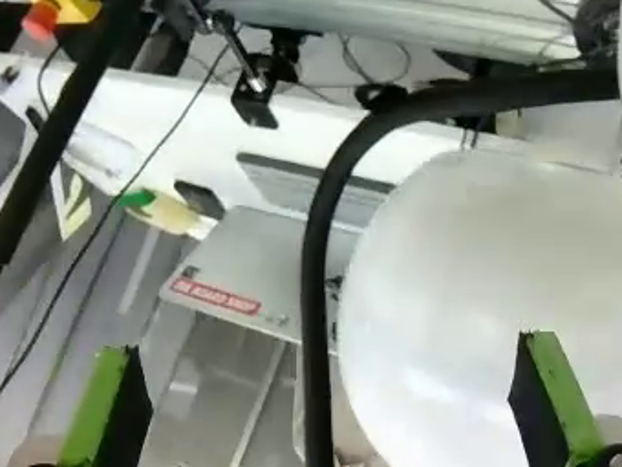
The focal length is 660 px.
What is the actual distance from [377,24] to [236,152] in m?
0.29

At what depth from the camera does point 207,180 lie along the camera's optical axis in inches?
40.81

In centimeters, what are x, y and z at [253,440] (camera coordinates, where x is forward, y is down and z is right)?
(275.9, 88.6, -24.1)

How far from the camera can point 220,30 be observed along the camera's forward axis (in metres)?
0.60

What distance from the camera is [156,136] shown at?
0.92 metres

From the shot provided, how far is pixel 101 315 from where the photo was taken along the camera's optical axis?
10.826ft

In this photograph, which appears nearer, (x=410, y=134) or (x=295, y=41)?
(x=410, y=134)

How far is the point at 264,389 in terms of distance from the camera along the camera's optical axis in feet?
9.23

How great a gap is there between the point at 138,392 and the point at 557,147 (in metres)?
0.54

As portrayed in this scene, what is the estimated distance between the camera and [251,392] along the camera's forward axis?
2.82 m

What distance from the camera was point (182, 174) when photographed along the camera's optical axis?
1.05m

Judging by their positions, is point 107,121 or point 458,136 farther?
point 107,121

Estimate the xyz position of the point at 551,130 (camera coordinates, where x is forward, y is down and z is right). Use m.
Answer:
(0.605, -0.095, 0.231)

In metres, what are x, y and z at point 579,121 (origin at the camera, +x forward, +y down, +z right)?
(0.601, -0.104, 0.258)

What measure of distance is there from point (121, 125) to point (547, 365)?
0.88 meters

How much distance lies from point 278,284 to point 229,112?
0.29 m

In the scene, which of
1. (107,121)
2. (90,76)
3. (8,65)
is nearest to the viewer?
(90,76)

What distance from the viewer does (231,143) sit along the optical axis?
859 mm

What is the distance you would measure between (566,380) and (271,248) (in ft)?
2.93

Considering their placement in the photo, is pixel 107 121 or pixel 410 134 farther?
pixel 107 121

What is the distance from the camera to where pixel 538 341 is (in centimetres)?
13.7

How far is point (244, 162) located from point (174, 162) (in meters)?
0.19

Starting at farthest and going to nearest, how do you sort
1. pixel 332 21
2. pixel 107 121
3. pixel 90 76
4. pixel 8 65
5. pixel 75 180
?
pixel 75 180, pixel 107 121, pixel 8 65, pixel 332 21, pixel 90 76
